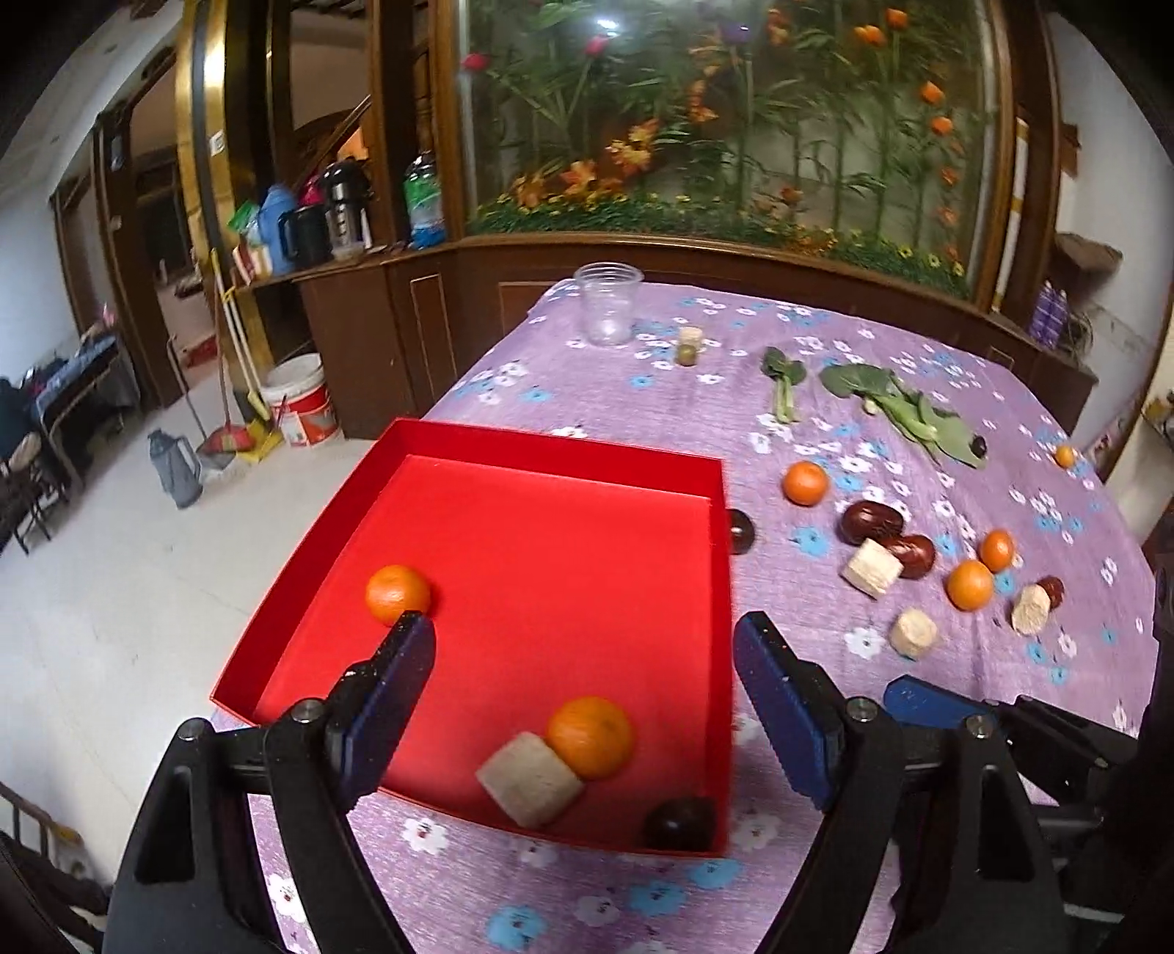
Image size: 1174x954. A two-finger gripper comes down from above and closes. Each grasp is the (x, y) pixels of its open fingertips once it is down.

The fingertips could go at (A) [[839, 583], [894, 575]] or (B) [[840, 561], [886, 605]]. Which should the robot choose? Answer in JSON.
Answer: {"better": "B", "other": "blocked"}

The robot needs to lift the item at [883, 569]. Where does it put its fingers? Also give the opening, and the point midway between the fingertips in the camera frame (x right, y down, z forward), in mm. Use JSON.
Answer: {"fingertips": [[824, 550], [906, 609]], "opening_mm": 69, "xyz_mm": [176, 54, 240]}

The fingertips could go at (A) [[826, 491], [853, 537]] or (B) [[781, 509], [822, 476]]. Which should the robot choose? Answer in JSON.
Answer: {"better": "B", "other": "finger_hits_object"}

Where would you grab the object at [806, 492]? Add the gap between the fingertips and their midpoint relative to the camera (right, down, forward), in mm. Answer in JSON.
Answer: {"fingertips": [[754, 489], [842, 487]], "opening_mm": 79, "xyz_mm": [158, -4, 304]}

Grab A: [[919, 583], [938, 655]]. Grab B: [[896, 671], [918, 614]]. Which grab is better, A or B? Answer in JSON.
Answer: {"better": "B", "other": "slips"}

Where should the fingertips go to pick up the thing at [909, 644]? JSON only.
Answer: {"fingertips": [[883, 612], [931, 670]]}

